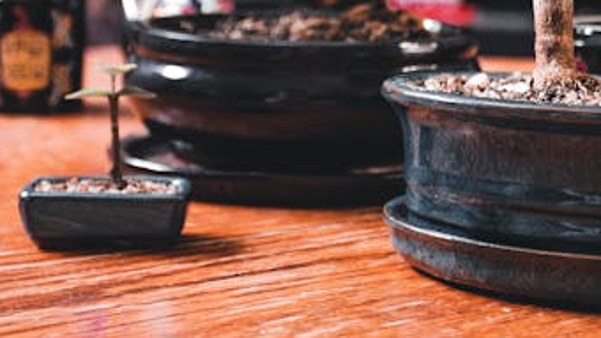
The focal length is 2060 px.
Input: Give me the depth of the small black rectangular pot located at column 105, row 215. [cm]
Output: 92.1 centimetres
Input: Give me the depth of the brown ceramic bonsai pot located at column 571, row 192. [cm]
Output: 84.1 centimetres
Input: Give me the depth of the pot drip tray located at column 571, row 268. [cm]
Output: 84.2 centimetres
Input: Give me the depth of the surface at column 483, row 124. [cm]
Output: 85.3 centimetres
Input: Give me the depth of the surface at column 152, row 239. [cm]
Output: 92.7 centimetres
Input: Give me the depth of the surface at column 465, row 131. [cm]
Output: 86.0 centimetres
